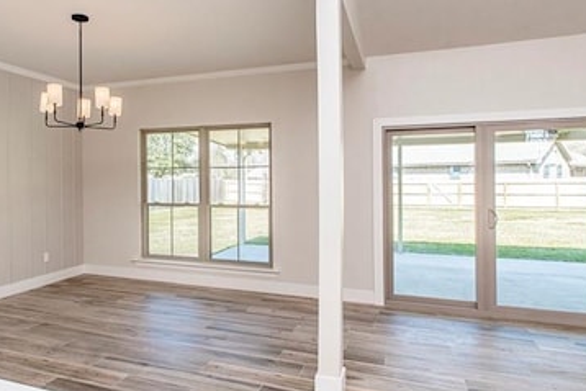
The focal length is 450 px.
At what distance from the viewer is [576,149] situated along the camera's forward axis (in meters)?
4.73

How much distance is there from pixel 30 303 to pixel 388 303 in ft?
12.7

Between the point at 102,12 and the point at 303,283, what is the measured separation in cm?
360

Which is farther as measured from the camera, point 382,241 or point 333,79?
point 382,241

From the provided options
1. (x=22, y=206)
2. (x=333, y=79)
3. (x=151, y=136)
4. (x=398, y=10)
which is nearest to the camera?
(x=333, y=79)

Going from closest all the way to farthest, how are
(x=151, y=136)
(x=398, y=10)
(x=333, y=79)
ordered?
(x=333, y=79), (x=398, y=10), (x=151, y=136)

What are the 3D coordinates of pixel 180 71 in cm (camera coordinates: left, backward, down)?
(141, -535, -155)

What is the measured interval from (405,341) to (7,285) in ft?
14.0

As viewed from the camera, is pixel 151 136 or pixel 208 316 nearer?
pixel 208 316

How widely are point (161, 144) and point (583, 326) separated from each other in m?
4.95

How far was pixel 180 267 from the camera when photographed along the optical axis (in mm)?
5694

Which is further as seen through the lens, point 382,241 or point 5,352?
point 382,241

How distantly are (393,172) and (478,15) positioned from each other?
66.6 inches

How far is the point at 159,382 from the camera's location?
2.95 m

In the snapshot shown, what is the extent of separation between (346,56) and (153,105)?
8.85ft

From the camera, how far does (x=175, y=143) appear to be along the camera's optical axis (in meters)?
5.85

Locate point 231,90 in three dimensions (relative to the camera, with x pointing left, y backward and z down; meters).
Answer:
(0.80, -5.53, -1.32)

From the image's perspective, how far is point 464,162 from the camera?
4.98 metres

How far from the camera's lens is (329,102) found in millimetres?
2832

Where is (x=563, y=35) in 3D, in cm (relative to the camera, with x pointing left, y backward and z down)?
(-242, -458, -149)

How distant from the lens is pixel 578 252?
4811mm

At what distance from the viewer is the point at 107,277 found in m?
5.86

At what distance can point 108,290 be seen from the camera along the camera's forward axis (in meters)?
5.19
